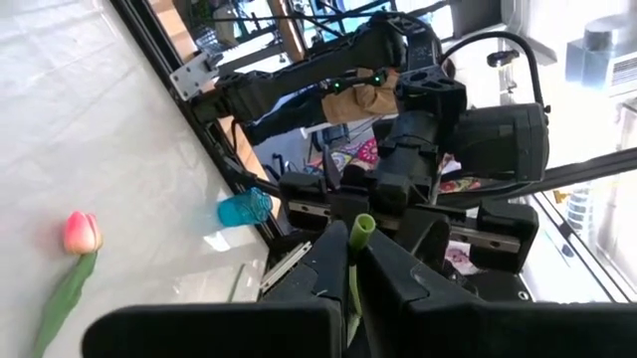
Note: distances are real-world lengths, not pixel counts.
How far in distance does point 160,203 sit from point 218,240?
0.483 feet

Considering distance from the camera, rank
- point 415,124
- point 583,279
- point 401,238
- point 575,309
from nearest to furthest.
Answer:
point 575,309, point 401,238, point 415,124, point 583,279

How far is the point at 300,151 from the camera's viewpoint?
3.908 metres

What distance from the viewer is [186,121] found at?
60.7 cm

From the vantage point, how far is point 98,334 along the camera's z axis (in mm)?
36

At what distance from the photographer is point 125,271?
0.401 m

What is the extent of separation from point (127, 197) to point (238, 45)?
70.58 inches

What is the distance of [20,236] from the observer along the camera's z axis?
0.303 meters

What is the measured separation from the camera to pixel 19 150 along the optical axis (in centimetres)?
32.2

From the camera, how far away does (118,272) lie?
39.0 cm

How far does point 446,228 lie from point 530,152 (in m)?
0.107

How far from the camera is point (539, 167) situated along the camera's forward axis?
25.3 centimetres

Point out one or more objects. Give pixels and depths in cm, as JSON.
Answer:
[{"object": "thin green stem", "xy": [361, 235], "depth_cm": 8.9}]

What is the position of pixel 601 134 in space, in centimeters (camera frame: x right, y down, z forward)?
(251.2, -42.6, 286.0)

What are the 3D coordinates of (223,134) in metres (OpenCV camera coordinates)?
(-0.206, -0.099, 0.675)

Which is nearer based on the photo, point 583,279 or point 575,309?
point 575,309

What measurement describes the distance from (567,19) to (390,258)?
14.532 ft

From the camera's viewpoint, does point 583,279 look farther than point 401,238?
Yes
